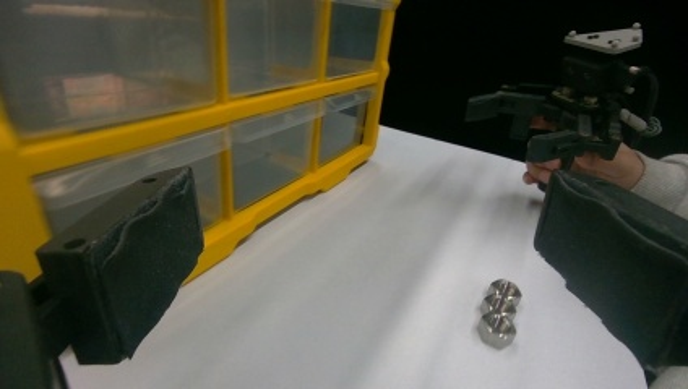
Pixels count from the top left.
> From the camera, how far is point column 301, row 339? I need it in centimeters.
22.7 cm.
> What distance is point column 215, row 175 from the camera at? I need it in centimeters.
26.0 cm.
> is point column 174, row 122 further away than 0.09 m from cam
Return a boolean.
True
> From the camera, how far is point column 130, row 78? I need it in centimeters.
18.6 cm.
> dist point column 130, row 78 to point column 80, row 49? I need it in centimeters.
2.6 cm.
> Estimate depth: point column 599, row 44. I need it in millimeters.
319 mm.
